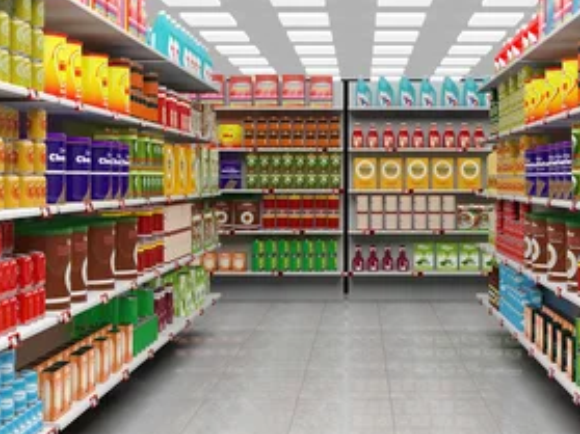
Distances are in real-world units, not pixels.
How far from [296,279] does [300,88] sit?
2208 mm

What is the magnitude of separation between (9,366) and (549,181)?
3.22m

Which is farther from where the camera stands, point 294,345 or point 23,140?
point 294,345

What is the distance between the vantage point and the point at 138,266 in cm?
587

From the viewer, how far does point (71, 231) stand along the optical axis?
4.71 m

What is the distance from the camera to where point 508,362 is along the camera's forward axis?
679 centimetres

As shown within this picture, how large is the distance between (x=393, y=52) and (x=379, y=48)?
65 centimetres

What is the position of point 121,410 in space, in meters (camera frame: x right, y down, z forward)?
(-1.00, 1.15, 5.58)

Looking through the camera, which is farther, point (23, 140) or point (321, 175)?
point (321, 175)

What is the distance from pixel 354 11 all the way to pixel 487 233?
4.35 m

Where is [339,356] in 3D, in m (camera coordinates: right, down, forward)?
(0.39, 1.08, 7.12)

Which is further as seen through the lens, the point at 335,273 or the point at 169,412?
the point at 335,273

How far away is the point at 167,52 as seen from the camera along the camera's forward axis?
6.83 meters

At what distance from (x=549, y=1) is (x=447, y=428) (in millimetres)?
2678

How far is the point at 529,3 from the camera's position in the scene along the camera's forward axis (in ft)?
39.0

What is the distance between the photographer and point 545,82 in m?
5.55

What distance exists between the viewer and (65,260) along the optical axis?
14.9 feet

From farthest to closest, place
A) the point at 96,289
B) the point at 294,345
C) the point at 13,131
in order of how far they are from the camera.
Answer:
the point at 294,345 > the point at 96,289 > the point at 13,131

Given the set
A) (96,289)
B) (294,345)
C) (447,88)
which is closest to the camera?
(96,289)

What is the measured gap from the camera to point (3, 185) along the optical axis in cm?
382

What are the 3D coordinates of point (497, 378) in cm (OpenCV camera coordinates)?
(143, 111, 622)

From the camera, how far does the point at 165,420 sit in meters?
5.31

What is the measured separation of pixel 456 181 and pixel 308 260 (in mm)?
1890
